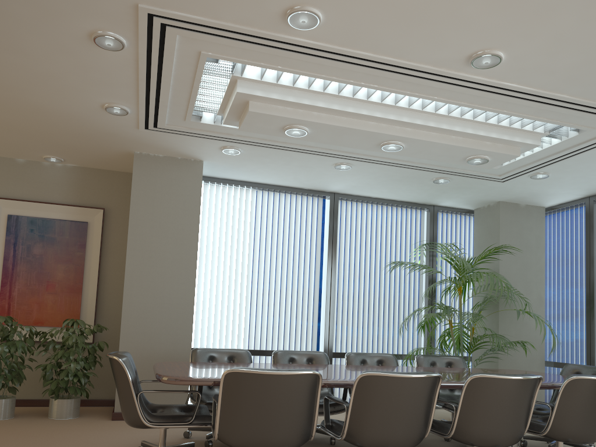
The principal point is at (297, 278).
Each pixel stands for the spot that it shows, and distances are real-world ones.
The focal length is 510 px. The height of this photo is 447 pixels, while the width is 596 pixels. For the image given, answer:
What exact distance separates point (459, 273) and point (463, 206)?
1.42 meters

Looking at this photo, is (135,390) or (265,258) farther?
(265,258)

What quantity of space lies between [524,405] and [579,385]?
53cm

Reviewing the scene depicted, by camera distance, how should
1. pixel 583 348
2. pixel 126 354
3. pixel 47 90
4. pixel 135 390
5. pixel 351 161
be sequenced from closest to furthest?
pixel 135 390
pixel 126 354
pixel 47 90
pixel 351 161
pixel 583 348

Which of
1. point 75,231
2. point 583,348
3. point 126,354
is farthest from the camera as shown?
point 583,348

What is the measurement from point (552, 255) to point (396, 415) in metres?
5.45

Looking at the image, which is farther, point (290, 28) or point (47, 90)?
point (47, 90)

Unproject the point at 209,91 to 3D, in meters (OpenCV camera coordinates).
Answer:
(-0.75, -1.60, 4.39)

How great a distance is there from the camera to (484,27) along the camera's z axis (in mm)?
3212

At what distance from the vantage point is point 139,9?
3159 mm

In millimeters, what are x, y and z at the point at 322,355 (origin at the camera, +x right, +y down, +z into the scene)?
(265, 854, 5632)

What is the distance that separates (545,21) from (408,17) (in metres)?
0.82

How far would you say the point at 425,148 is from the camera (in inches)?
192

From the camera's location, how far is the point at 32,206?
251 inches

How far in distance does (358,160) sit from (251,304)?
2442 millimetres

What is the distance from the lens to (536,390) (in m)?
3.83

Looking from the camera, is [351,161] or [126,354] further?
[351,161]

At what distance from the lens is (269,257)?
710 centimetres

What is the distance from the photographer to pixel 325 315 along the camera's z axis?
7.16 meters

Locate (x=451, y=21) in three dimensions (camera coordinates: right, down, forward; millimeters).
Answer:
(947, -1582, 3169)

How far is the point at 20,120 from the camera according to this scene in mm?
5131

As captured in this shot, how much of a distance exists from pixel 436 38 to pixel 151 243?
3.82m

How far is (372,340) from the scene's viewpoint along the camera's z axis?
7503mm
